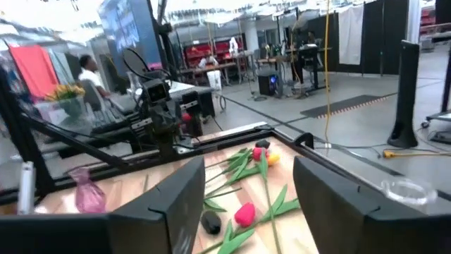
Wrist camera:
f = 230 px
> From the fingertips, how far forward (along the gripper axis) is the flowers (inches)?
9.6 in
